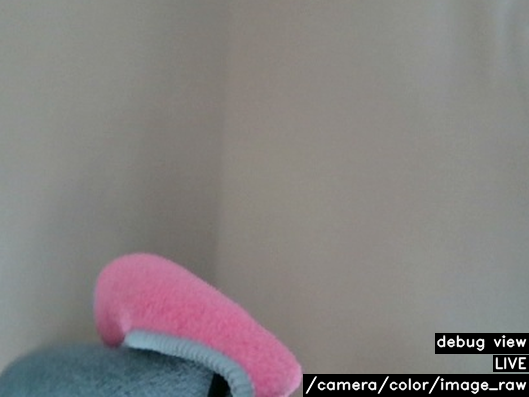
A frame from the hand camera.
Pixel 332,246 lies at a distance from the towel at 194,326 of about 365 millimeters.
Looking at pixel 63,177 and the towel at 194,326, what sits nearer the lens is the towel at 194,326.
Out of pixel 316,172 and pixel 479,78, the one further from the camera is pixel 479,78.
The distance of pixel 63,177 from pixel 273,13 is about 290 millimeters.
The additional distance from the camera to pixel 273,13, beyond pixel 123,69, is 89 millimeters.
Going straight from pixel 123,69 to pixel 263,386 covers 388 millimeters.
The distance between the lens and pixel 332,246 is 507 millimeters.
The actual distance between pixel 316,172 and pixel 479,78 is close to 311 millimeters.
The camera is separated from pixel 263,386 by 137 millimeters.
